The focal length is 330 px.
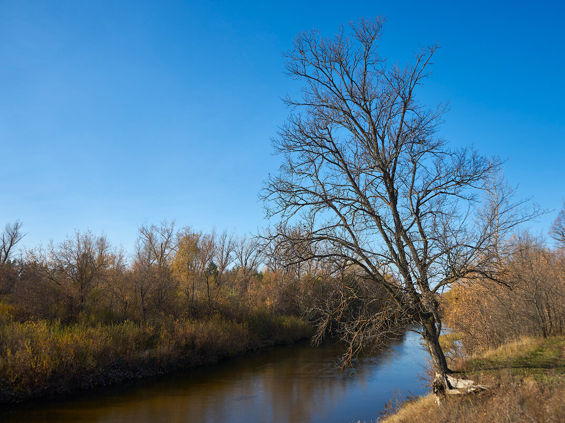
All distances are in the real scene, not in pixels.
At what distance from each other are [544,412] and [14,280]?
2564cm

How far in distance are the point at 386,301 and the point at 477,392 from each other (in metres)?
3.08

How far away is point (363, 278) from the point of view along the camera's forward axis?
31.1 feet

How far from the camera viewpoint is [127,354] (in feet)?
61.9

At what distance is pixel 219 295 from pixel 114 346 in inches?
463

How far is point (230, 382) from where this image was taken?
18.5 m

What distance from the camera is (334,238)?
31.4 feet

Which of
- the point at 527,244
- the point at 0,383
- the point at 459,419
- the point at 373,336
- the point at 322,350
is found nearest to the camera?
the point at 459,419

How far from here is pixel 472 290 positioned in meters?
17.0

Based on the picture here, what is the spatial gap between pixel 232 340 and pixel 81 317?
10.5 metres

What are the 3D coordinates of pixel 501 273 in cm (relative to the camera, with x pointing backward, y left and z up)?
(-869, -589, -168)

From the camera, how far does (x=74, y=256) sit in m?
21.7

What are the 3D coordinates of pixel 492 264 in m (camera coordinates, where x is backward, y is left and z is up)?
(-8.71, -5.67, -1.42)

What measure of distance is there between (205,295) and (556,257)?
2507cm

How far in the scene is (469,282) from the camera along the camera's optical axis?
1009cm

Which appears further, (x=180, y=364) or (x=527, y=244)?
(x=180, y=364)

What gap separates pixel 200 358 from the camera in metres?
22.6

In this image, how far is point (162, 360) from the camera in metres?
20.2

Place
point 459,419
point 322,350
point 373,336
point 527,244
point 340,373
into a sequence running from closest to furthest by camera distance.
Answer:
point 459,419, point 373,336, point 527,244, point 340,373, point 322,350

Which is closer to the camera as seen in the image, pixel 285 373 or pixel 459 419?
pixel 459 419

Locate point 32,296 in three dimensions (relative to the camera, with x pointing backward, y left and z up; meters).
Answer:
(-19.29, 14.05, -4.80)

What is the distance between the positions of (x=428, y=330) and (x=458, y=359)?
4788 mm

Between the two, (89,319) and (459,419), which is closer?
(459,419)
